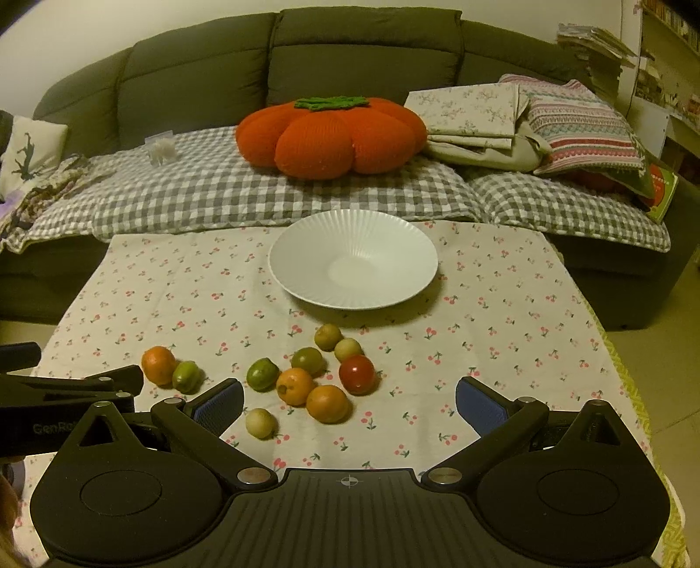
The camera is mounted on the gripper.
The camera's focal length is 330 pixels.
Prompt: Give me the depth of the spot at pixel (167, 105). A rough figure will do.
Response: It's 81 centimeters away.

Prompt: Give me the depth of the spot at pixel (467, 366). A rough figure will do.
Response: It's 33 centimeters away.

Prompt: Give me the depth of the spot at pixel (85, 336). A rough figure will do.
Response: It's 34 centimeters away.

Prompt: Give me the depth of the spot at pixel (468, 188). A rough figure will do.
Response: It's 59 centimeters away.

